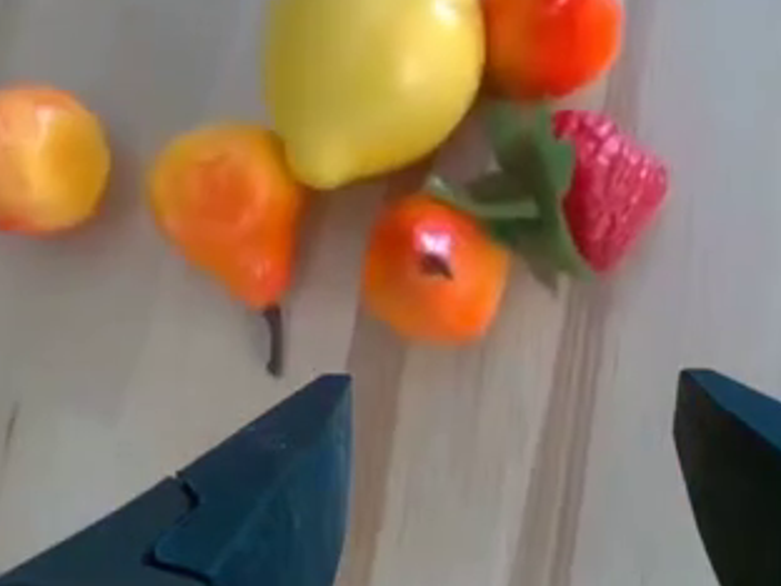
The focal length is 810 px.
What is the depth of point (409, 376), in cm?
17.3
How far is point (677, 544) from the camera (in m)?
0.169
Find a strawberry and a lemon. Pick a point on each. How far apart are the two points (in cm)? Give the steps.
Strawberry: pixel (604, 186), depth ≈ 15.5 cm
Lemon: pixel (371, 48), depth ≈ 14.9 cm
Offset across the image ≈ 5.0 cm
Depth offset = 15.5 − 14.9 = 0.6 cm
Distance = √(offset across the image² + depth offset²) = √(5.0² + 0.6²) = 5.0 cm
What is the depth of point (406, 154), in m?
0.156
